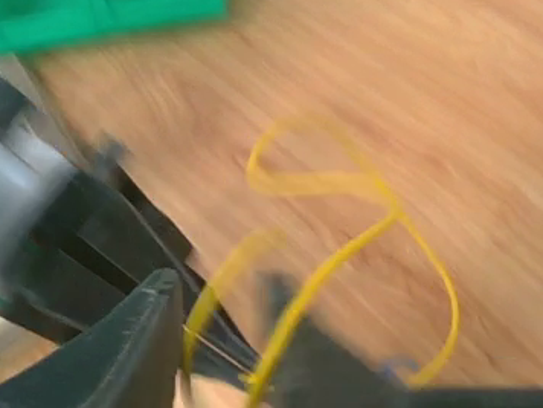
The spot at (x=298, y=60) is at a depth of 0.57 m.
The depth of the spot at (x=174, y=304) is 0.14 m.
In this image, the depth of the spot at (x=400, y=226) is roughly 0.49 m.
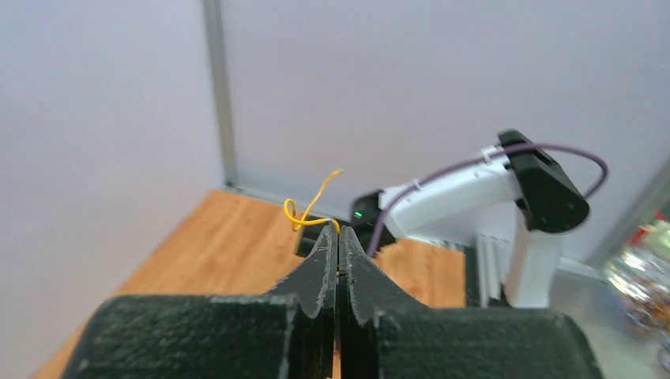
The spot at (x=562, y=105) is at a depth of 0.70 m.
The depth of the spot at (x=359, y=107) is 0.81 m.
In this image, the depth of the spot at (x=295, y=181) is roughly 0.99 m.
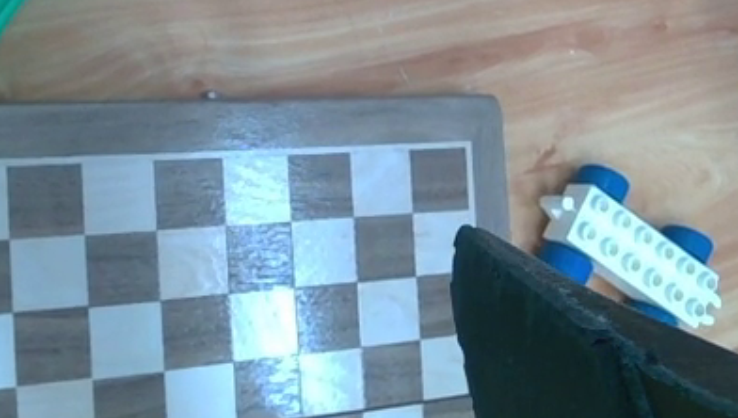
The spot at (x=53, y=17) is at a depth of 0.34 m.
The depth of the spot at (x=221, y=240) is 0.35 m.
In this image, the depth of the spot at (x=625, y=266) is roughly 0.44 m.
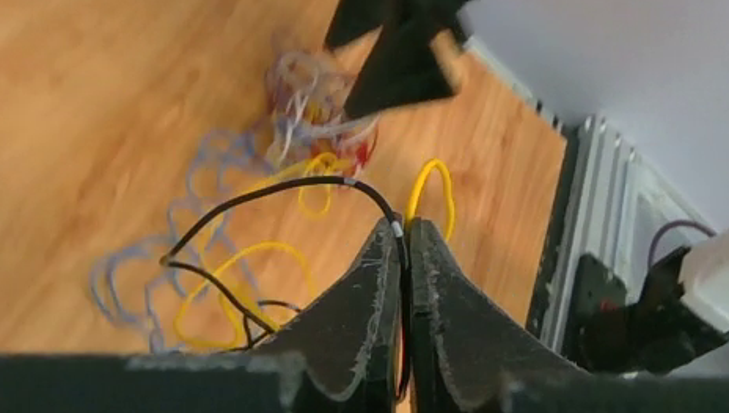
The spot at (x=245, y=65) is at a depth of 0.54 m.
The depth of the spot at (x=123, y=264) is 0.44 m.
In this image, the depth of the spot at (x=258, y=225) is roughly 0.50 m.
